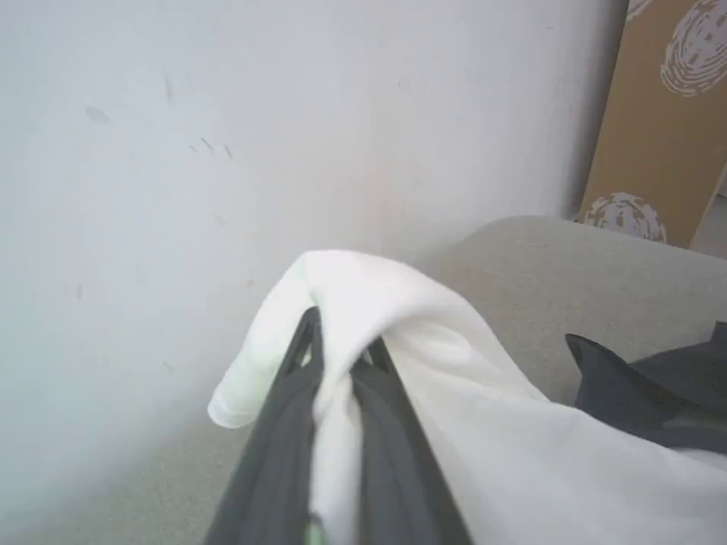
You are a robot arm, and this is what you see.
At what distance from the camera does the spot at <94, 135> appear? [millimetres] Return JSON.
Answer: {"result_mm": 282}
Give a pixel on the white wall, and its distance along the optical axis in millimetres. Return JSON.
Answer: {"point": [57, 151], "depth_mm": 271}
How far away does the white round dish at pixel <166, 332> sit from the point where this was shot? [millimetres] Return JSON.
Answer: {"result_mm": null}
